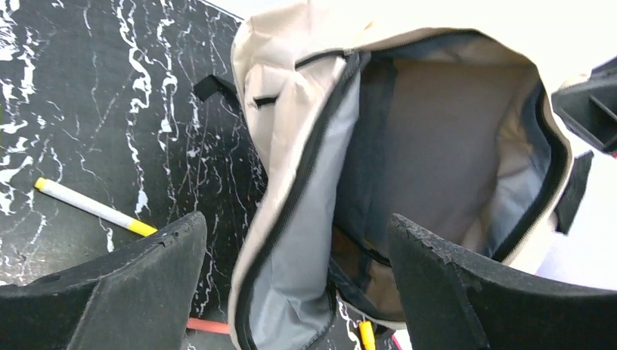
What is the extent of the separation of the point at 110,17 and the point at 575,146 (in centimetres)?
51.9

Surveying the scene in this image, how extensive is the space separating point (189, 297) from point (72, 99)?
33.7cm

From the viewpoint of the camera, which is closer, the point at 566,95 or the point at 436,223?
the point at 566,95

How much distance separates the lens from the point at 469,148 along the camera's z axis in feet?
1.019

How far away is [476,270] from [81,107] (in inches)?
16.32

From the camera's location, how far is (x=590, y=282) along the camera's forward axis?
68.7cm

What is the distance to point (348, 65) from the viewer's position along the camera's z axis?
237 mm

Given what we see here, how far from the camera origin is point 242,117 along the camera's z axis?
53.7 cm

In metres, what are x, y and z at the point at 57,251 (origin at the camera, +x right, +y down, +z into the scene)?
(-0.237, 0.072, 0.297)

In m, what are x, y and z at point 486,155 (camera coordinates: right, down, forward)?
(0.164, -0.018, 0.303)

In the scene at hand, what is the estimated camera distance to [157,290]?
97 millimetres

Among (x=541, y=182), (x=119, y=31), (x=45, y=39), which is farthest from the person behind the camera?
(x=119, y=31)

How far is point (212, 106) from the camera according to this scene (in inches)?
19.62

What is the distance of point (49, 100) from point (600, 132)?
534mm

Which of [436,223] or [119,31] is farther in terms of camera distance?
[119,31]

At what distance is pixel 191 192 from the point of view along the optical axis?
423 millimetres

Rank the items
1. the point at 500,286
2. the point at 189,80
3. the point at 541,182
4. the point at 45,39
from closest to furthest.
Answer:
1. the point at 500,286
2. the point at 541,182
3. the point at 45,39
4. the point at 189,80

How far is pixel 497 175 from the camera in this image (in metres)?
0.300

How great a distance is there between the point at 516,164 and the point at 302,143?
7.40 inches

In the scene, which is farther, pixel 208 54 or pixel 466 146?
pixel 208 54

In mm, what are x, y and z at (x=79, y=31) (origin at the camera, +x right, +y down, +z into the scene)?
(-274, -171, 381)

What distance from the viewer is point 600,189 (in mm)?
688

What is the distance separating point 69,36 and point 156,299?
0.411 metres
